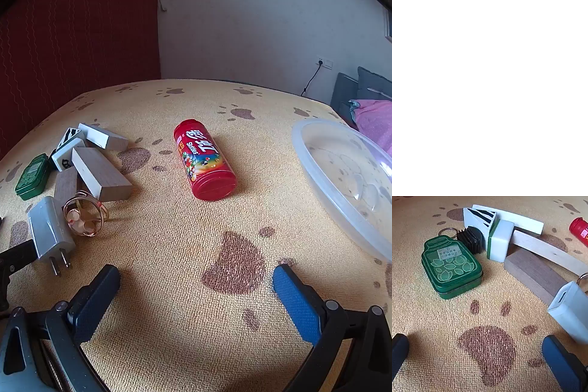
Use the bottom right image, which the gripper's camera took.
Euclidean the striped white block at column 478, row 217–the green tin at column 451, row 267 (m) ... 0.069
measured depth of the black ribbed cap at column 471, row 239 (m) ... 0.152
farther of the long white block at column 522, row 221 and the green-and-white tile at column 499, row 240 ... long white block
